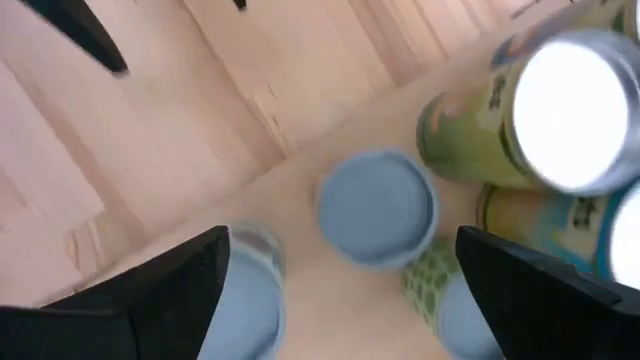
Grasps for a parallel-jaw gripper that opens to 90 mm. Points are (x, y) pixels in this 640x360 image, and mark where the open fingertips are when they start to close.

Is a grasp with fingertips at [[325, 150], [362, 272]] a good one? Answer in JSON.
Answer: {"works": true}

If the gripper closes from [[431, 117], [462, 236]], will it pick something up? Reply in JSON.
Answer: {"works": false, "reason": "misses"}

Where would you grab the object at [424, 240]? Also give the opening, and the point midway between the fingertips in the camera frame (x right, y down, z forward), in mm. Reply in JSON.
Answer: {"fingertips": [[350, 270], [361, 134]], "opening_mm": 83, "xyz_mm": [23, 13, 199]}

